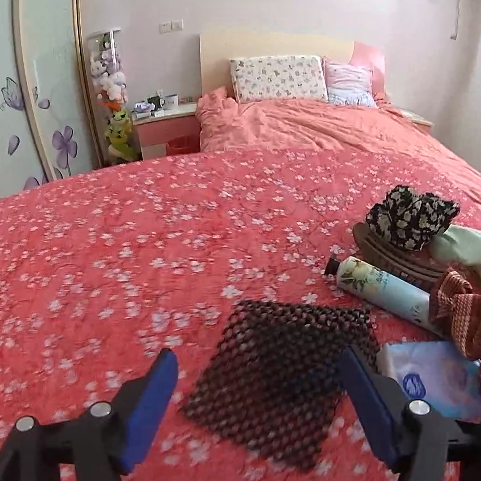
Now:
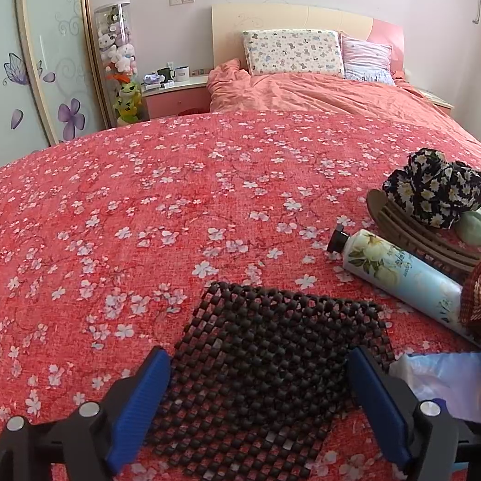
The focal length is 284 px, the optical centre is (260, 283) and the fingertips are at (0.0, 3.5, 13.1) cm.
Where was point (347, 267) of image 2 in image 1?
[340, 285]
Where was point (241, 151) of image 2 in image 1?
[246, 190]
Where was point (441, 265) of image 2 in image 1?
[414, 280]
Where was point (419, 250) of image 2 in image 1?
[396, 269]
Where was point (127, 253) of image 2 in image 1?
[165, 279]
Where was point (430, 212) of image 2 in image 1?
[405, 238]
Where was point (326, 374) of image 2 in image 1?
[331, 363]
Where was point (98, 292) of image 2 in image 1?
[144, 311]
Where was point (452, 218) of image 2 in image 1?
[423, 241]
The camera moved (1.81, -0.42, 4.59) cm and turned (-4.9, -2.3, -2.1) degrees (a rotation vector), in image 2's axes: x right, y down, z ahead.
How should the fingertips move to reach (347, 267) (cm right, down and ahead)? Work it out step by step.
Same point in image 1: (340, 285)
Lens distortion: small
Without the rotation = (340, 285) rotated by (4.9, 2.3, 2.1) degrees = (353, 264)
Shift in x = 353 - 347 = 6 px, too small to triangulate
Depth ~ 14.5 cm
Right of the camera ~ 4.6 cm
Down from the camera ~ -0.9 cm
From the fingertips = (right, down, depth) - fingertips = (4.6, -0.9, 14.5) - (0.0, 3.5, 13.1) = (4.6, -4.4, 1.4) cm
Would the fingertips close on that exact spot? no
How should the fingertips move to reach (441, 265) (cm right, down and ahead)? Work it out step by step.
Same point in image 1: (414, 280)
Lens distortion: too large to triangulate
Depth ~ 15.0 cm
Right of the camera ~ 11.2 cm
Down from the camera ~ -1.1 cm
From the fingertips = (right, down, depth) - fingertips = (11.2, -1.1, 15.0) - (0.0, 3.5, 13.1) = (11.2, -4.6, 1.9) cm
Would the fingertips close on that exact spot? no
